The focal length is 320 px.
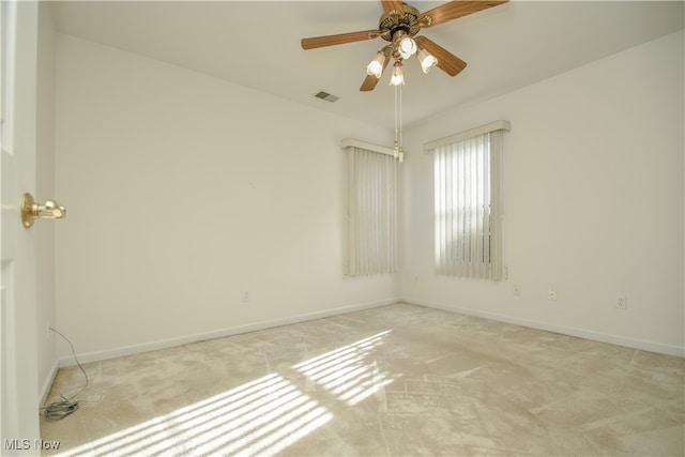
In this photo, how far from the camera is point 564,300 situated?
10.6 feet

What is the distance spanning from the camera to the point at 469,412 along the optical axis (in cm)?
176

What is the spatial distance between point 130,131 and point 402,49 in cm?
238

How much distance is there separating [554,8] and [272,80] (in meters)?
2.50

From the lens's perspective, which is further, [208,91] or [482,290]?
[482,290]

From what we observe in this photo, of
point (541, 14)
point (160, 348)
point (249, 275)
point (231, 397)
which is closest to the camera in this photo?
point (231, 397)

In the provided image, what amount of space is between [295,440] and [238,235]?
2.24 m

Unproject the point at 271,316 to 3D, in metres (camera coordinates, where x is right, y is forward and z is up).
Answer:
(-0.80, 3.57, -0.98)

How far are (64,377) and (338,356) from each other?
6.48 feet

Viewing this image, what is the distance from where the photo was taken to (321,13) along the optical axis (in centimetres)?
237

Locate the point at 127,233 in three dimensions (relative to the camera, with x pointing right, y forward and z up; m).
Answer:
(-1.85, 2.76, -0.05)

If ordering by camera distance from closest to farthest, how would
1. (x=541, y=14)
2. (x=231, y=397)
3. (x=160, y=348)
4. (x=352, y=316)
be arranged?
(x=231, y=397), (x=541, y=14), (x=160, y=348), (x=352, y=316)

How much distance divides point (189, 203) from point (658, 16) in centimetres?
417

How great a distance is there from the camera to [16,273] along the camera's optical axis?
602 mm

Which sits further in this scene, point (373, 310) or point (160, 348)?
point (373, 310)

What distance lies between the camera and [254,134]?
352cm

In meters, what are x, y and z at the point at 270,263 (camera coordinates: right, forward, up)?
(-0.81, 3.59, -0.40)

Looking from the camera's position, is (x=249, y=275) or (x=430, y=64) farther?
(x=249, y=275)

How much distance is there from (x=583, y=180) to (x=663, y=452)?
7.89ft

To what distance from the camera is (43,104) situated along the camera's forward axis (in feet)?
7.00

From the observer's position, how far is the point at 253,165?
11.5ft

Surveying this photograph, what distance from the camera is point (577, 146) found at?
3143 millimetres

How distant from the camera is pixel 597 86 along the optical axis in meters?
3.02
